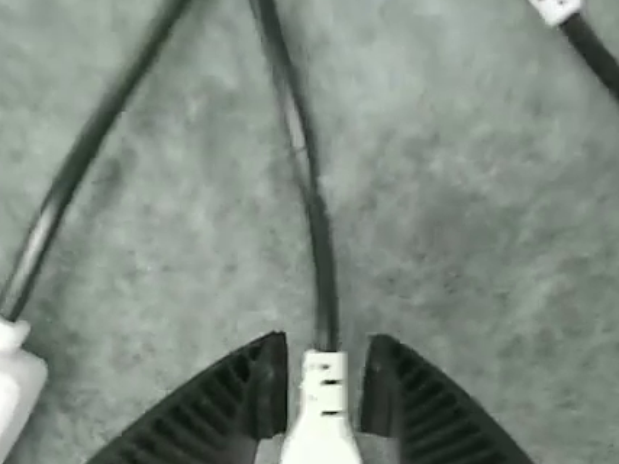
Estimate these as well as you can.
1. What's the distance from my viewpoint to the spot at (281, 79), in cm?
~16 cm
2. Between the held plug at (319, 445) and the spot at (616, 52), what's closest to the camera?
the held plug at (319, 445)
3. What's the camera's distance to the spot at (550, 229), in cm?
~17 cm
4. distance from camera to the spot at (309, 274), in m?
~0.17 m
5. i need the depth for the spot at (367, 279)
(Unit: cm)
~17 cm
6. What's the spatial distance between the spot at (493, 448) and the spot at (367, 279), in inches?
~3 in
